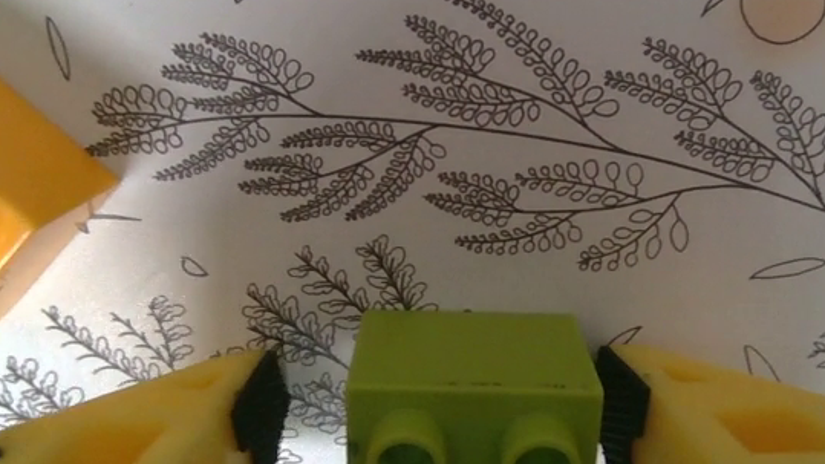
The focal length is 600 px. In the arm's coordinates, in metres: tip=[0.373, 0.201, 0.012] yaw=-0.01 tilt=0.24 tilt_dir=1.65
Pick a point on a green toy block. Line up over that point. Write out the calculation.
Green toy block: pixel (476, 408)
Spot straight below the gripper: (442, 375)
Error right in the picture ≈ 0.005 m
Error up in the picture ≈ 0.008 m (as if seen from straight overhead; perspective puts the point's pixel below the landing spot)
Picture right, in the arm's axes = (cos(yaw), sin(yaw)) = (cos(-0.01), sin(-0.01)) = (1.000, -0.010)
Picture up, in the arm's axes = (-sin(yaw), cos(yaw)) = (0.010, 1.000)
Move = error right × picture right + error up × picture up = 0.005 × (1.000, -0.010) + 0.008 × (0.010, 1.000) = (0.005, 0.008) m
Goal = tip + move = (0.373, 0.201) + (0.005, 0.008) = (0.378, 0.209) m
Length of the move = √(0.005² + 0.008²) = 0.009 m
Already lined up (within 0.02 m)? 0.009 < 0.02, so yes
